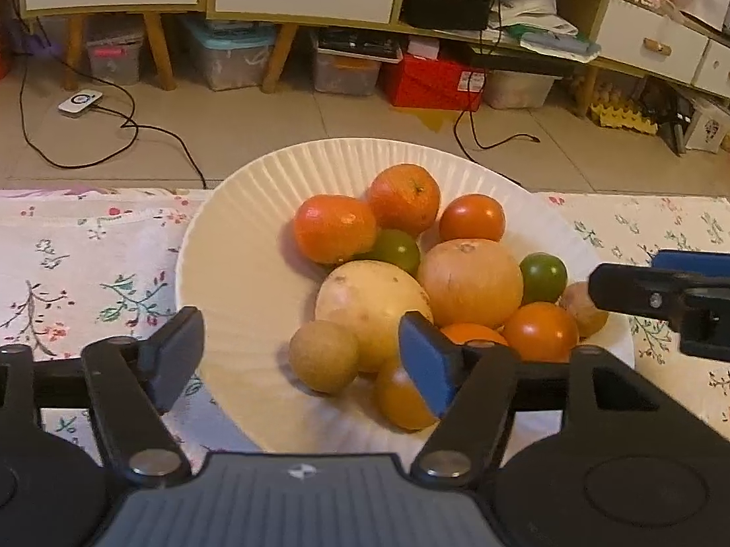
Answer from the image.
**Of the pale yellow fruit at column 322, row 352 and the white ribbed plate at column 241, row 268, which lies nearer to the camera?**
The pale yellow fruit.

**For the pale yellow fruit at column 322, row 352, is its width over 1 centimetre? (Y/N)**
Y.

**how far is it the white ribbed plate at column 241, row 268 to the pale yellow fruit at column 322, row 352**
About 0.058 metres.

